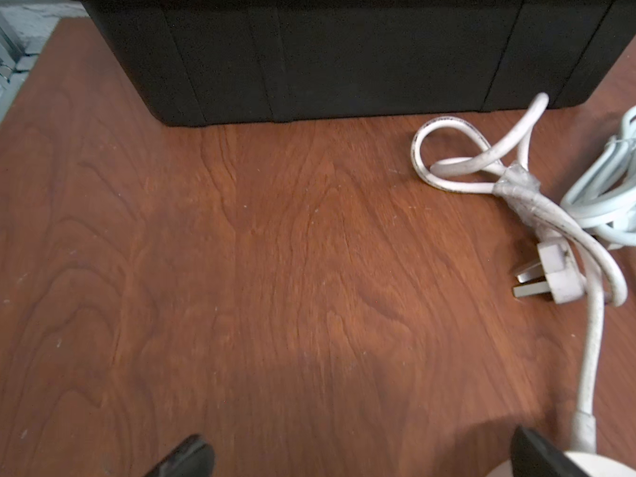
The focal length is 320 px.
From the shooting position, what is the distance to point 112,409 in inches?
6.77

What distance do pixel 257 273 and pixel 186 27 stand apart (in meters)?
0.150

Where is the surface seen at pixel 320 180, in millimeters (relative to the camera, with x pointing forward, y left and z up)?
(244, -3, 40)

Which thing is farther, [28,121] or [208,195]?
[28,121]

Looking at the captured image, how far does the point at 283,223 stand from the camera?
0.739ft

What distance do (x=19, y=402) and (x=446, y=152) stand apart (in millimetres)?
299

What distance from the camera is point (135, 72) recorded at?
0.248m

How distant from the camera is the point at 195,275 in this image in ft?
0.686

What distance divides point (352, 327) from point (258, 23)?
187 millimetres

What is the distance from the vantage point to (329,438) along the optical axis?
0.501ft

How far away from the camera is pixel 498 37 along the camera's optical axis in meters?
0.220

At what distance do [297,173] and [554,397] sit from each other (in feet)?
0.700

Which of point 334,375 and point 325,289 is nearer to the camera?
point 334,375

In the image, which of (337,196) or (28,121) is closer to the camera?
(337,196)

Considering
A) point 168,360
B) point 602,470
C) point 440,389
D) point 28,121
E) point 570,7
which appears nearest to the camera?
point 602,470

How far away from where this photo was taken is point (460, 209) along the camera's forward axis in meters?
0.220

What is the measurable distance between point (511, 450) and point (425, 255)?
129 millimetres

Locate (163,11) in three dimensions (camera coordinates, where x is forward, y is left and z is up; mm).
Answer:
(213, 88, 125)

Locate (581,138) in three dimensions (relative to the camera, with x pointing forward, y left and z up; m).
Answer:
(0.251, -0.230, 0.083)

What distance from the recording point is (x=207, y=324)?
0.191 meters

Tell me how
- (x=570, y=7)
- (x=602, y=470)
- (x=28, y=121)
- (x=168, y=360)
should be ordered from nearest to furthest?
(x=602, y=470) < (x=168, y=360) < (x=570, y=7) < (x=28, y=121)

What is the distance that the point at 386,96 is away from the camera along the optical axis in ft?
0.852

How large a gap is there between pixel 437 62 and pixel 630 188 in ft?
0.505
